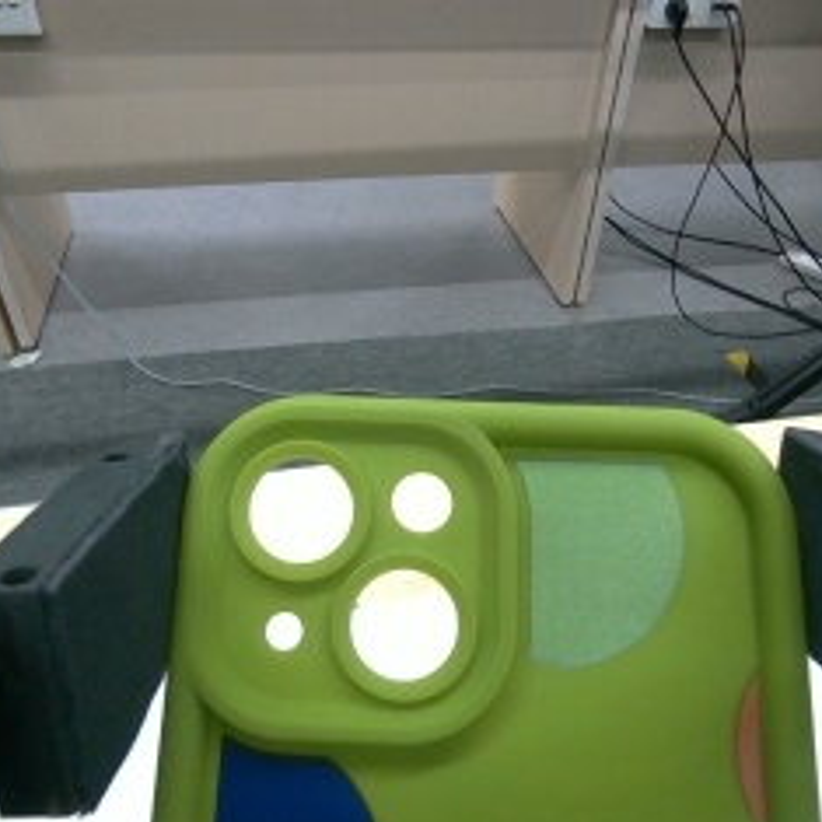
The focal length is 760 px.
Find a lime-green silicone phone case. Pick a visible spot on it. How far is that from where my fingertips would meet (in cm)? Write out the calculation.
Where the fingertips would meet: pixel (483, 470), depth ~ 11.4 cm
Lime-green silicone phone case: pixel (585, 708), depth ~ 8.8 cm
Forward = object depth - fingertip depth = 8.8 - 11.4 = -2.6 cm
Right of the fingertips ~ 1.0 cm
Down from the fingertips ~ 2.6 cm
Total distance = sqrt(forward**2 + right**2 + down**2) = sqrt((-2.6)**2 + 1.0**2 + 2.6**2) = 3.8 cm
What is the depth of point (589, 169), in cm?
152.7
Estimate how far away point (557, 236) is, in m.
1.705
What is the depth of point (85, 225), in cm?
196.1
